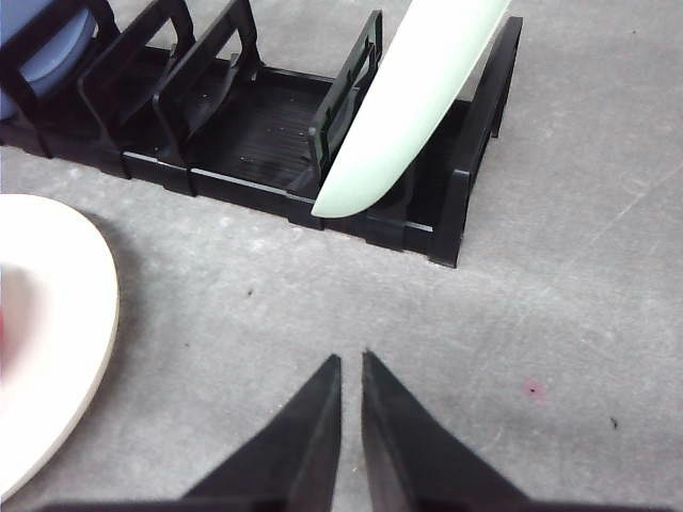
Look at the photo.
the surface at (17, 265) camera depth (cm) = 30.3
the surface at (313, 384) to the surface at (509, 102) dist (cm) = 29.1
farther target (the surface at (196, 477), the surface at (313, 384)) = surface at (196, 477)
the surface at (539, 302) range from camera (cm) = 25.6
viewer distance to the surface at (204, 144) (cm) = 31.9
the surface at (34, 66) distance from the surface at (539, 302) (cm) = 35.5
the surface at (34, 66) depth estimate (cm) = 32.5
